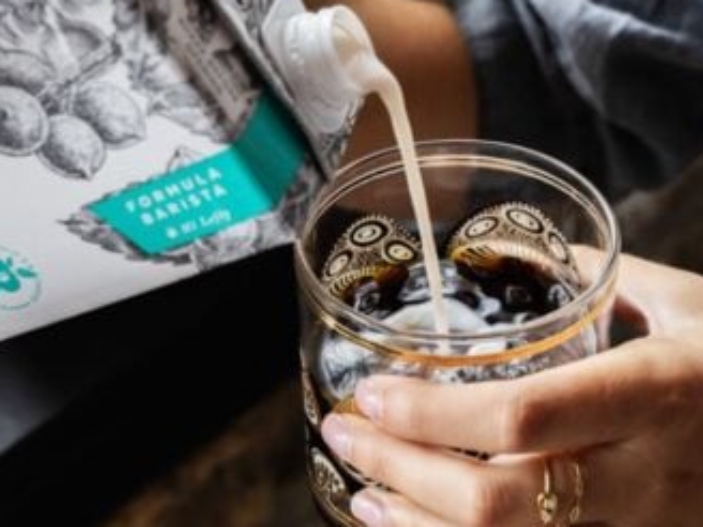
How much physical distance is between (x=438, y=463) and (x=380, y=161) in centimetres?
12

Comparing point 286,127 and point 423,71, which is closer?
point 286,127

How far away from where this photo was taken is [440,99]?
0.75 m

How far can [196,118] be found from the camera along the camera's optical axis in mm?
423

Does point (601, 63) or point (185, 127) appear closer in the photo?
point (185, 127)

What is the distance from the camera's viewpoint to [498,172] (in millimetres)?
568

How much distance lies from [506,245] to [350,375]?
0.10m

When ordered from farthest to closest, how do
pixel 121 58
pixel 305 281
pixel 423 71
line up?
1. pixel 423 71
2. pixel 305 281
3. pixel 121 58

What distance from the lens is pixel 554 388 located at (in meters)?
0.46

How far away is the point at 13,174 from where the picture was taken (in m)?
0.45

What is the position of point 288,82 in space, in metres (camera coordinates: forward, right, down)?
(0.45, -0.02, -0.06)

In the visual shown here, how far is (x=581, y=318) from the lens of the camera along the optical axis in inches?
19.2

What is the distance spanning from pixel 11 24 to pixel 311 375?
18 cm

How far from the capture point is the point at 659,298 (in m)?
0.56

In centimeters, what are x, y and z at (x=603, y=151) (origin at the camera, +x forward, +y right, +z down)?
(81, 14, -6)

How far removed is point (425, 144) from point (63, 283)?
158mm

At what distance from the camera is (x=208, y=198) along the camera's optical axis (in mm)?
447

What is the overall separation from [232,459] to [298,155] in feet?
1.27

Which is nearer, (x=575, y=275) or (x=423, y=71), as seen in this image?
(x=575, y=275)

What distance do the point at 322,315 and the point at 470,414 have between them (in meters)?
0.08

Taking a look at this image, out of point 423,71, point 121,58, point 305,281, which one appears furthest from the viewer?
point 423,71

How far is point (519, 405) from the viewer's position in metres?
0.45

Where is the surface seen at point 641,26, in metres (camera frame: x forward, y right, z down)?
(0.73, 0.15, -0.12)
